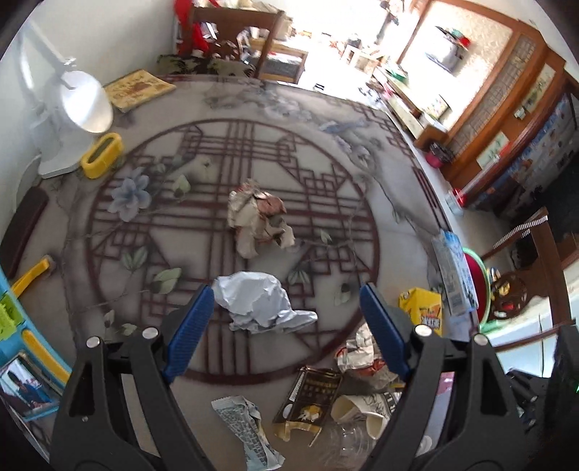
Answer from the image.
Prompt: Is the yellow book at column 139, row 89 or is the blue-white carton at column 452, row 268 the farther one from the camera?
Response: yellow book

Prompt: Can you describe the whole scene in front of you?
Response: I'm looking down at a table covered with a dark floral cloth that has a large circular line in its pattern. Two crumpled items lie near the middle, with packets, a yellow item and other clutter towards the near and right edges. A white lamp is on the left, wooden chairs stand around the table, and my two dark gripper fingers reach in from the bottom.

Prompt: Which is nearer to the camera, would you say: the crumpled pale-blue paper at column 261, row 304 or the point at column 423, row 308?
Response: crumpled pale-blue paper

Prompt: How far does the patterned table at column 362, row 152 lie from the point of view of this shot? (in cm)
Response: 43.9

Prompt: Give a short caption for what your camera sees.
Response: Gripper over a cluttered floral tabletop

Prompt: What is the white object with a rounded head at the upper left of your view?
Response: It looks like a desk lamp.

